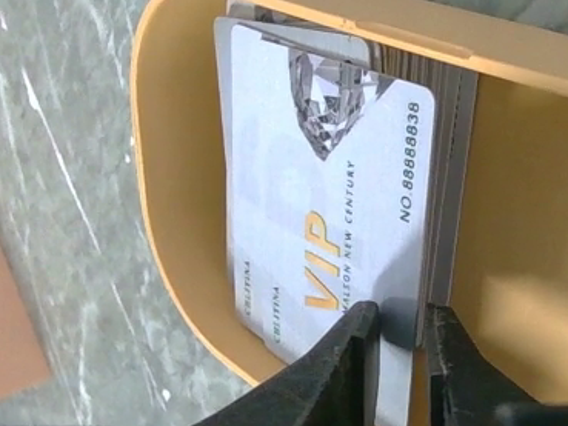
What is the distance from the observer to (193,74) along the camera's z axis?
7.37 inches

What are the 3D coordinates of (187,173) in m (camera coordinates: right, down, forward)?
(-0.026, -0.011, 0.201)

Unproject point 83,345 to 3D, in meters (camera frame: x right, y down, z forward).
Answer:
(-0.114, 0.078, 0.421)

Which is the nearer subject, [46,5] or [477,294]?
[477,294]

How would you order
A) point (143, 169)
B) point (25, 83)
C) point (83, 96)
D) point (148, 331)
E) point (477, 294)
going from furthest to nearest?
point (25, 83) > point (148, 331) > point (83, 96) > point (143, 169) > point (477, 294)

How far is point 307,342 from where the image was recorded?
173mm

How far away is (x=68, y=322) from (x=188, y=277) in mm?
247

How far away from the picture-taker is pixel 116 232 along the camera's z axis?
33.6 centimetres

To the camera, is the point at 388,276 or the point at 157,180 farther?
the point at 157,180

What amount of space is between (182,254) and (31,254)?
0.267 meters

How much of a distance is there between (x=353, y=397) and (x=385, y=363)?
4.1cm

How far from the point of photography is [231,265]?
7.78 inches

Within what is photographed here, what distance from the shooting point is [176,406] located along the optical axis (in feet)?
1.128

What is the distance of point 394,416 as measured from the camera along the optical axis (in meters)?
0.152

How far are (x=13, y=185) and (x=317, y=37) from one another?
0.333 meters

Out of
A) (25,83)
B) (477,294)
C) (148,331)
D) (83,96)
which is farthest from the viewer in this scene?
(25,83)

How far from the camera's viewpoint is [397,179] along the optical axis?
135 mm

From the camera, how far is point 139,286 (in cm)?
33.3

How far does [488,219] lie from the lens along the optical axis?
0.154 meters

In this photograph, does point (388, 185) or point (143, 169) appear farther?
point (143, 169)

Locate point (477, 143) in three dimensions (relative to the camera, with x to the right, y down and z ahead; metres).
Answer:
(0.045, -0.016, 0.151)

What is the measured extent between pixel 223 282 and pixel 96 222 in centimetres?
16.1

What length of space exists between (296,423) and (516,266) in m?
0.089
